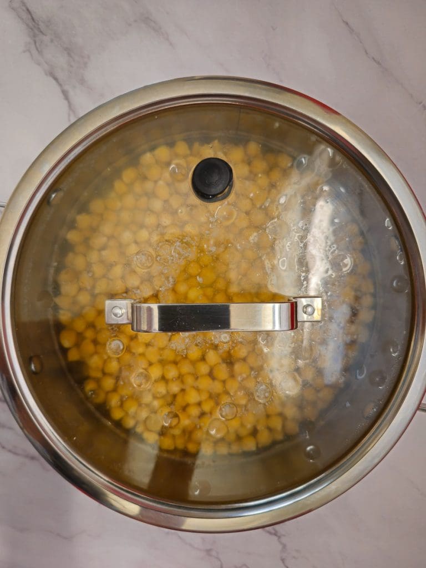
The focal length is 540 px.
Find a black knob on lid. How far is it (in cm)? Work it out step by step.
Position in the image: (212, 179)
Opposite edges: (209, 200), (215, 158)
Size in the image = √((215 − 209)² + (200 − 158)²) = 42 px
Actual size ≈ 2.4 cm
Distance from the camera = focal length × actual size / size in the image = 540 × 2.4 / 42 = 30.9 cm
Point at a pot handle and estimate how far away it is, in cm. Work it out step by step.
Position in the image: (214, 314)
Opposite edges: (105, 316), (320, 314)
Size in the image = √((320 − 105)² + (316 − 314)²) = 215 px
Actual size ≈ 11.0 cm
Distance from the camera = focal length × actual size / size in the image = 540 × 11.0 / 215 = 27.6 cm
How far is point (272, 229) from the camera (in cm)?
30.6
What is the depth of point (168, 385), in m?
0.313
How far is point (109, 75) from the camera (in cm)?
35.2
